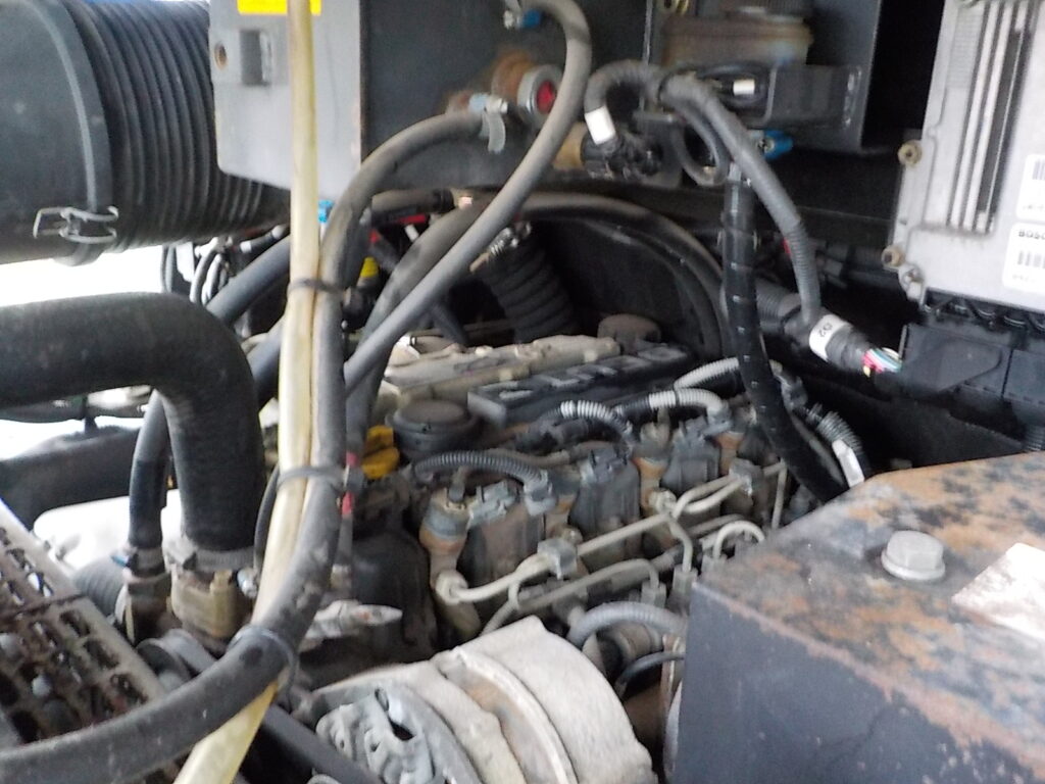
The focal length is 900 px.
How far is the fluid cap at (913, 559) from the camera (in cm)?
49.0
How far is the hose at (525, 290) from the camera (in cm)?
98.0
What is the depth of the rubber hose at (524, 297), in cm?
98.0
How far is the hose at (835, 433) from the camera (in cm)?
78.0
